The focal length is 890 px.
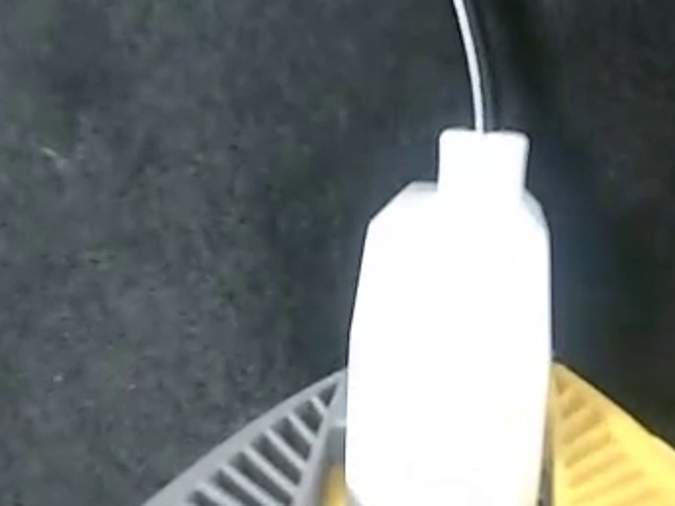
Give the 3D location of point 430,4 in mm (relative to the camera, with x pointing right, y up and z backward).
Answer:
(11, 29, -106)

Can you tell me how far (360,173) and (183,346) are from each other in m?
0.03

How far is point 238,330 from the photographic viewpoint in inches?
4.62

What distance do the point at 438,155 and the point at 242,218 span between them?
2.6 centimetres

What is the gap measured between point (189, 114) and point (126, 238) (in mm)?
18

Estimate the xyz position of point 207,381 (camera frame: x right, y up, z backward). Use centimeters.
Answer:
(-1.7, -1.7, -12.0)

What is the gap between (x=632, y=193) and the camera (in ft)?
0.36

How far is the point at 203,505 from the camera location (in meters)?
0.10

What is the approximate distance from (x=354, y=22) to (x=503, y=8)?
18mm

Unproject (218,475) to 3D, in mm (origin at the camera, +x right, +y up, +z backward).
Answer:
(-13, -25, -103)

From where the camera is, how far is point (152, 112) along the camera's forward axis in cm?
11.3

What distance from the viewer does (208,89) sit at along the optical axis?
111 millimetres

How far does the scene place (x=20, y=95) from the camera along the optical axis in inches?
4.53

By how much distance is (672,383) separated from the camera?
114 mm

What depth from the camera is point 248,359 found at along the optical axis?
0.388ft

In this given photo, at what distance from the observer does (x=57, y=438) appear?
12.7cm
